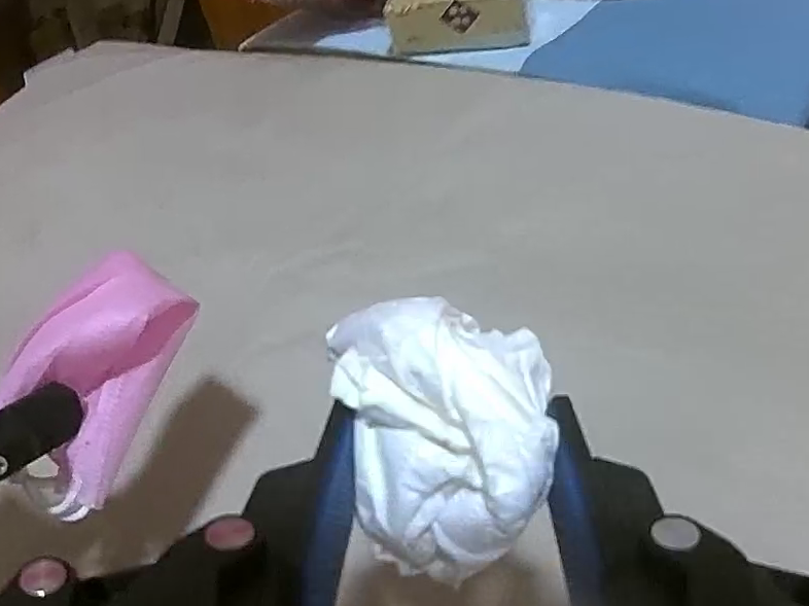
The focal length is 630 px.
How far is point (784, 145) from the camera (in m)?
0.351
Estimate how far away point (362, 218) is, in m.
0.375
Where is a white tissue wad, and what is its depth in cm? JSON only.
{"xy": [452, 436], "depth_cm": 10.8}
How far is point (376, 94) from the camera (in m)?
0.493
